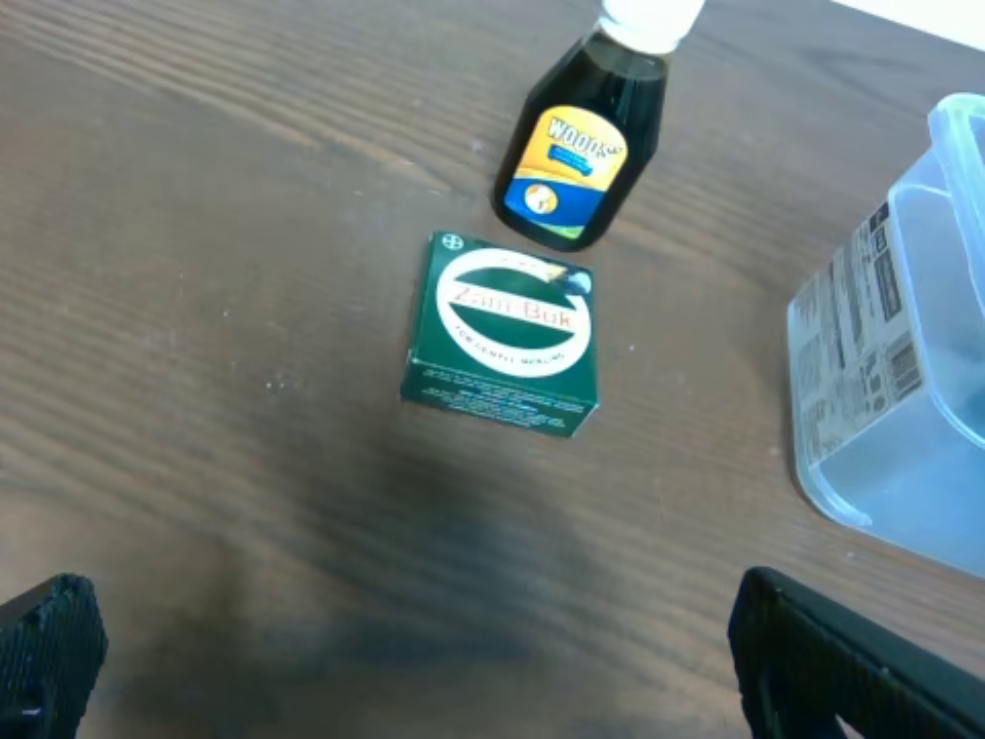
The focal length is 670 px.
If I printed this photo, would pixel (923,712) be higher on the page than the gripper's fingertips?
No.

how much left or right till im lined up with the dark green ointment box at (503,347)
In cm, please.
I'd say 3.5 centimeters to the right.

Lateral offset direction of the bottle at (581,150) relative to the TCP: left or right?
Right, judging by the image.

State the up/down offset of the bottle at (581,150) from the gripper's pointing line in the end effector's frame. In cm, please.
Target offset 3.6 centimeters up.

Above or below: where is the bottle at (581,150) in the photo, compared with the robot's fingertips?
In the photo, the bottle at (581,150) is above the robot's fingertips.

